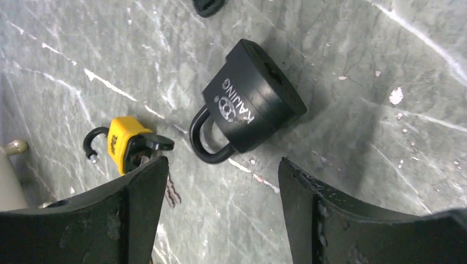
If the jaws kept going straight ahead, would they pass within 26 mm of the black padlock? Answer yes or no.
No.

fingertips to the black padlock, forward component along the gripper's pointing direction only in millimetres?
About 21 mm.

